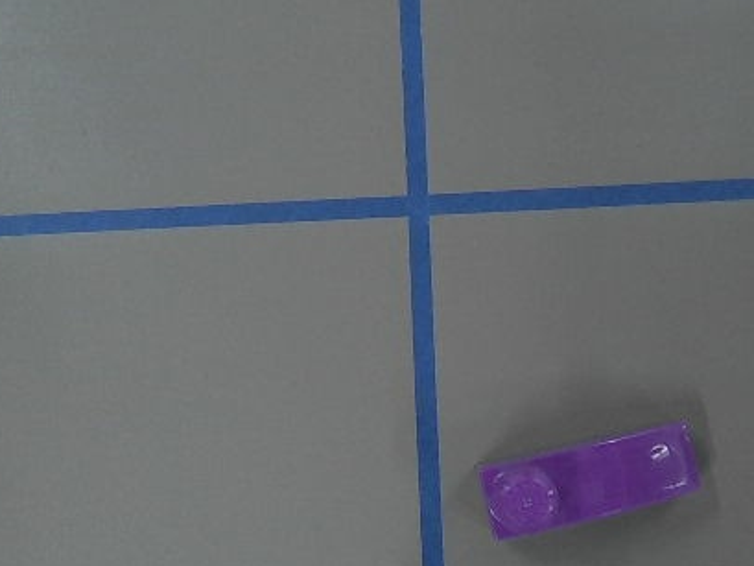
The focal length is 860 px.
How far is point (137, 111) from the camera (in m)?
0.40
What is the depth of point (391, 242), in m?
0.40
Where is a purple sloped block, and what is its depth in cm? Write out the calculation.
Position in the image: (590, 482)
Opposite edges: (583, 443), (600, 519)
Apparent size = √((600 − 583)² + (519 − 443)²) = 78 px
Actual size ≈ 3.1 cm
Distance from the camera = focal length × actual size ÷ apparent size = 860 × 3.1 ÷ 78 = 34.2 cm
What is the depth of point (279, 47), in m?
0.40
